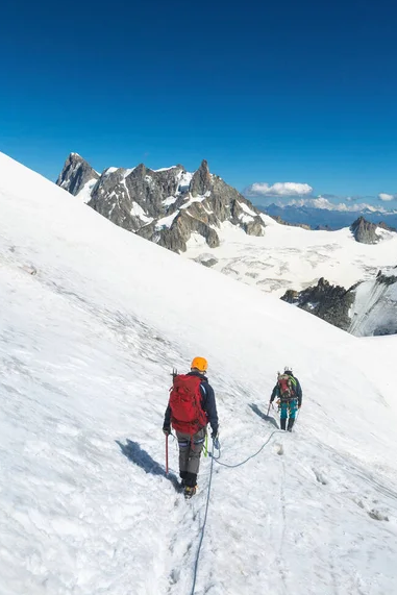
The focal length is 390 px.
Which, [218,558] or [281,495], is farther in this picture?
[281,495]

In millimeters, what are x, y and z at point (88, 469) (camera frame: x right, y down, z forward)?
(-1874, 2920, 6564)

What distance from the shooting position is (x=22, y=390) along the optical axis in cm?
818

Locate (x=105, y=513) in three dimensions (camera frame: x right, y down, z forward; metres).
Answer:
(-1.39, 3.25, 5.82)

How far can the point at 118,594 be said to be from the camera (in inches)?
182

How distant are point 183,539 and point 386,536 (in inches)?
171

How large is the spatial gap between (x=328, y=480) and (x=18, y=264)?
17.3 metres

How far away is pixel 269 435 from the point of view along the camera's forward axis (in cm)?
1220

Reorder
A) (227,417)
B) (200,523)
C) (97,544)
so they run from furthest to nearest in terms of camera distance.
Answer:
(227,417) > (200,523) > (97,544)

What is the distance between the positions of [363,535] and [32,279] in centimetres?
1647

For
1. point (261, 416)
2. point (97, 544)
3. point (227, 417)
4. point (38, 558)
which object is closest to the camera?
point (38, 558)

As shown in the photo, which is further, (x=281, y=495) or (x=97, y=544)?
(x=281, y=495)

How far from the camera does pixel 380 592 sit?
19.0 ft

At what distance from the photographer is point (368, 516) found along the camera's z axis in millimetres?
8650

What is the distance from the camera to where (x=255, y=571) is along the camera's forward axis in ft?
18.9

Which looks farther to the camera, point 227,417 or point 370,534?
point 227,417

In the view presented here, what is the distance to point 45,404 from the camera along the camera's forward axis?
26.4ft

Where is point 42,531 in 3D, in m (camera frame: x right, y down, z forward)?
(-1.91, 2.87, 4.73)

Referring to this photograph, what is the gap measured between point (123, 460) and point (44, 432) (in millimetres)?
1638

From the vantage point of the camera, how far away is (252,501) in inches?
302

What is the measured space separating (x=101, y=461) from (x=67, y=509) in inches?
65.4

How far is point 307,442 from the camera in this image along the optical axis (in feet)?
43.2

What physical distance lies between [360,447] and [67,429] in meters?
13.9
